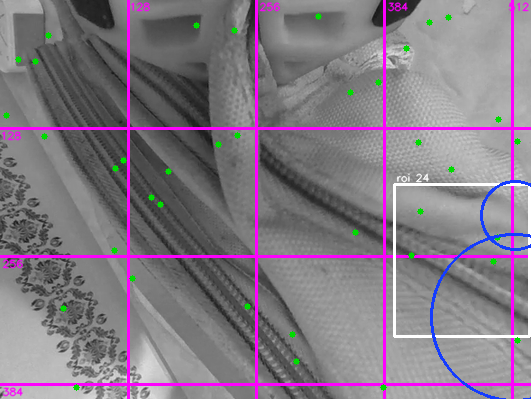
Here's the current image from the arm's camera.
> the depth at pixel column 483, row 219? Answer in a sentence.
The distance from the camera to pixel column 483, row 219 comes out to 7.5cm.
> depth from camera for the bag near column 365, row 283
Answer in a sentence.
The bag near column 365, row 283 lies at roughly 7.4cm from the camera.
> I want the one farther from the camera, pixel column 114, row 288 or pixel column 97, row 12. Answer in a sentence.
For pixel column 114, row 288 versus pixel column 97, row 12, the deeper object is pixel column 114, row 288.
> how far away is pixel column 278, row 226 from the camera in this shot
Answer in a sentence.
In camera coordinates, pixel column 278, row 226 has a depth of 7.8cm.
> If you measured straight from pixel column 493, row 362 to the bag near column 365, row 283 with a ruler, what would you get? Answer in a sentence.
The distance of pixel column 493, row 362 from the bag near column 365, row 283 is about 2.8cm.
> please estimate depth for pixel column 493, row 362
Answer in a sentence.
The distance from the camera to pixel column 493, row 362 comes out to 7.0cm.
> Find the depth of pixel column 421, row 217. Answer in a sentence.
Pixel column 421, row 217 sits 7.4cm from the camera.
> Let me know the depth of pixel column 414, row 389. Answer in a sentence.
From where the picture was taken, pixel column 414, row 389 is about 7.2cm away.
